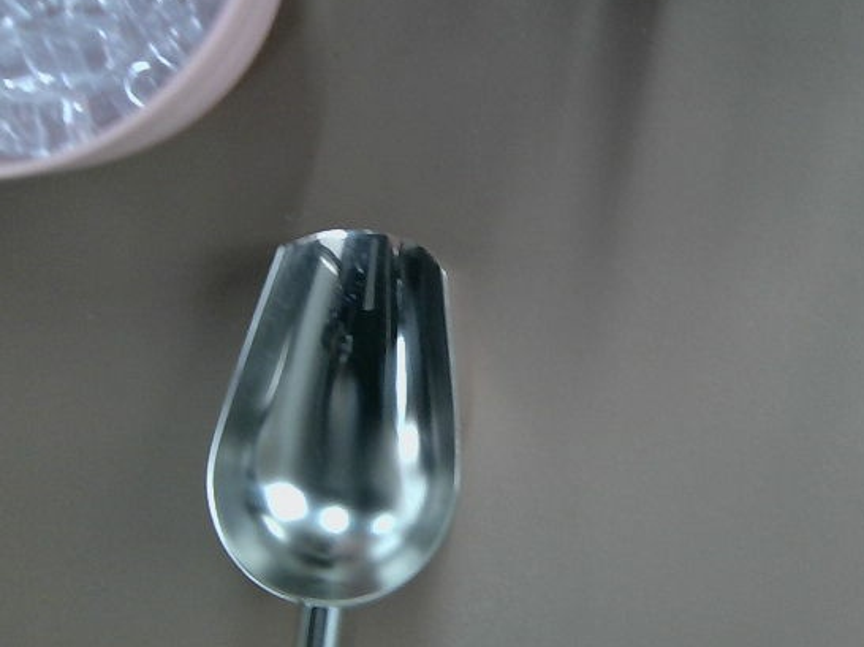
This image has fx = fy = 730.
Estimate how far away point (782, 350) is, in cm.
31.1
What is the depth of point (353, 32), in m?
0.307
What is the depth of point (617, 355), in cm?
31.3
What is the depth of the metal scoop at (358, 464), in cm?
28.3
